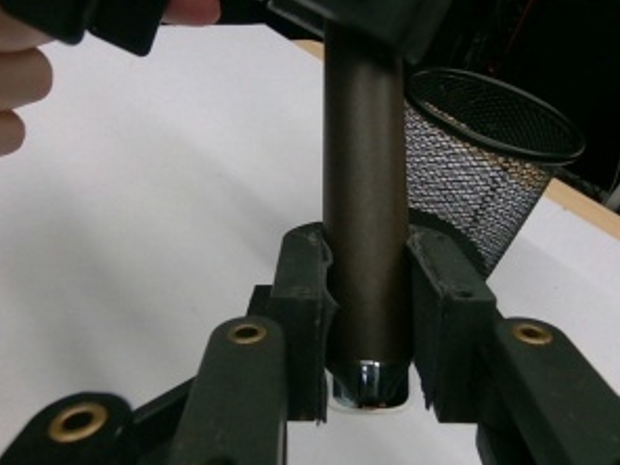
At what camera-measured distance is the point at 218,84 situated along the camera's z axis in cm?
39.1

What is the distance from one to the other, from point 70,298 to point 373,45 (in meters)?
0.165

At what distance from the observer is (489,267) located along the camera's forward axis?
9.05 inches

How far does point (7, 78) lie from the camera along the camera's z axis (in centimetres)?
11.8

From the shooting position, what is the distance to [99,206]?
0.244 metres

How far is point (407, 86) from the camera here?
20.4cm

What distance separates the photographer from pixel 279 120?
0.365 metres

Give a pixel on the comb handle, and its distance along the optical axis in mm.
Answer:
(365,290), 89 mm

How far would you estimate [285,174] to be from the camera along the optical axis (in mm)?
306

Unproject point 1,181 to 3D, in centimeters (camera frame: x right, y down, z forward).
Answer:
(-16.2, -2.7, 24.3)

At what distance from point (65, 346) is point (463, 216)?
17.4cm

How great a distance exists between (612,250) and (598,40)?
4.879 ft

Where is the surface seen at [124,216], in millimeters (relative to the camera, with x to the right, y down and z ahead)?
(-97, -8, 242)

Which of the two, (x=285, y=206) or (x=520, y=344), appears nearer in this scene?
(x=520, y=344)

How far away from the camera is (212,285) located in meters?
0.218

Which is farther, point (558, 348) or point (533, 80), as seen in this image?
point (533, 80)

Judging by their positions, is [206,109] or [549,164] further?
[206,109]

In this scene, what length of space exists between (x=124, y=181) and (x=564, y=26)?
1.730m
